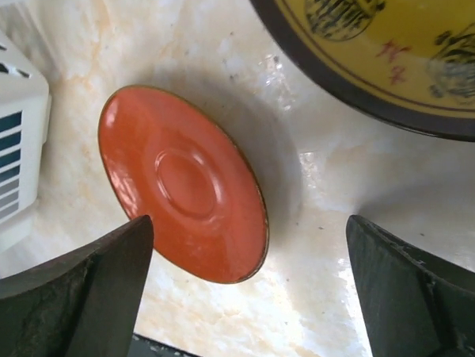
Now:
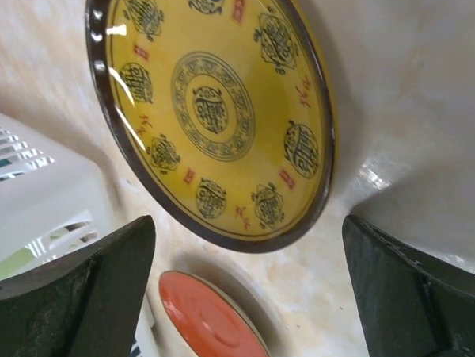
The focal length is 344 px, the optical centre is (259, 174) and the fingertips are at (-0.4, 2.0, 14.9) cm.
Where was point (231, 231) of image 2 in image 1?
[357, 73]
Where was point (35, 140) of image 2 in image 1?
out of view
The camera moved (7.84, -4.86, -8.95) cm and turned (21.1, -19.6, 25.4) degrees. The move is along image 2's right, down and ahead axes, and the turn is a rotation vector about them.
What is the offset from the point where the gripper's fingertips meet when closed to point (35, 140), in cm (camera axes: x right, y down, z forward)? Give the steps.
In image 1: out of view, so can't triangulate
Depth by eye: about 28.4 cm
Right of the camera: about -18.8 cm
Down from the camera: about -2.8 cm
From the fingertips = (right, down, depth) - fingertips = (-18.8, -2.8, 28.4) - (-0.4, 2.0, 14.9) = (-18.4, -4.8, 13.5) cm
Between the fingers? no
